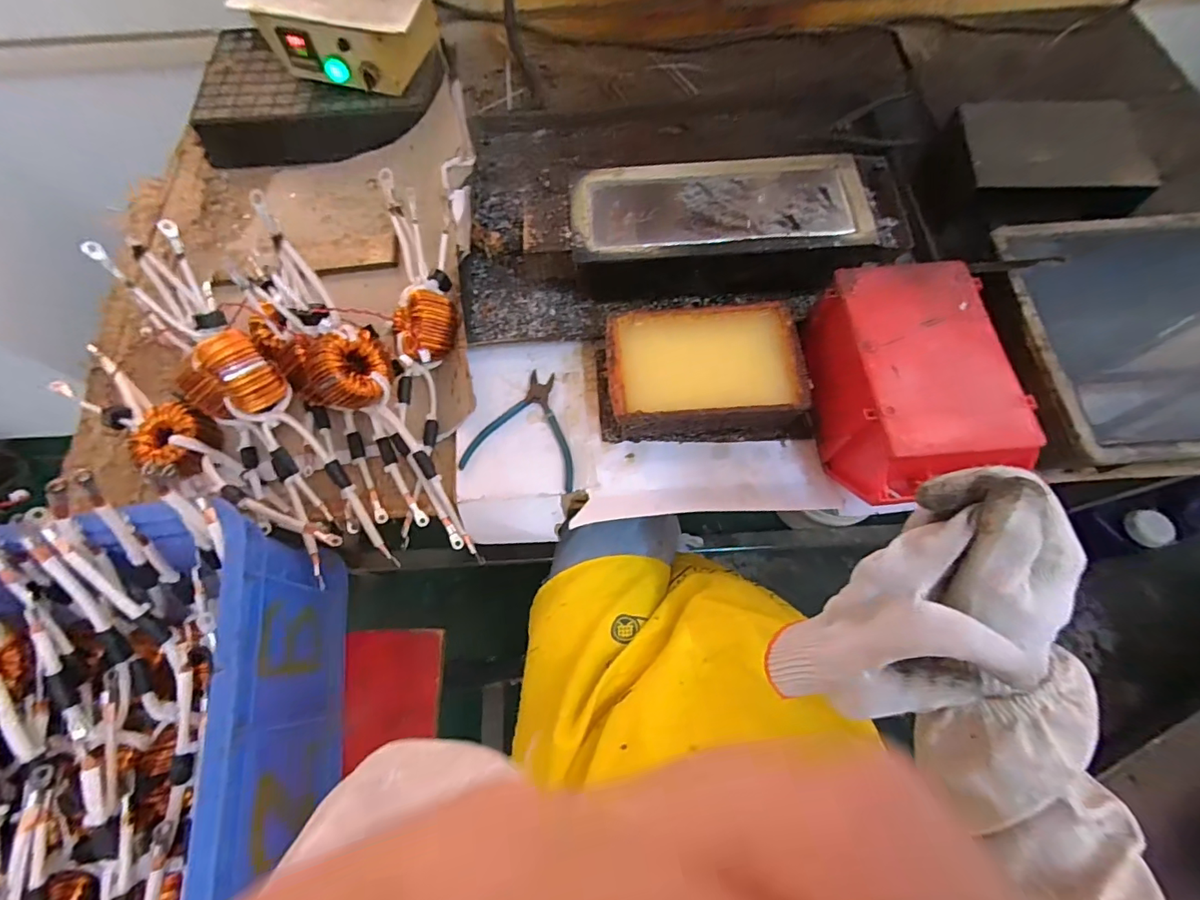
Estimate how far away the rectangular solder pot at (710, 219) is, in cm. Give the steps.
Edges: (570, 237), (876, 219)
Physical size across the line of sight ≈ 37.9 cm
Size in the image = √((876 - 570)² + (237 - 219)²) = 307 px
Focal length ≈ 500 px
Depth = focal length × physical size / size in the image = 500 × 37.9 / 307 = 61.7 cm
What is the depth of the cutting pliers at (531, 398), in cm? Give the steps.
Edges: (458, 469), (555, 374)
Physical size across the line of sight ≈ 15.3 cm
Size in the image = √((555 - 458)² + (469 - 374)²) = 136 px
Depth = focal length × physical size / size in the image = 500 × 15.3 / 136 = 56.2 cm
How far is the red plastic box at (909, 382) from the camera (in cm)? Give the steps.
Edges: (906, 264), (906, 504)
Physical size across the line of sight ≈ 24.3 cm
Size in the image = 504 - 264 = 240 px
Depth = focal length × physical size / size in the image = 500 × 24.3 / 240 = 50.6 cm
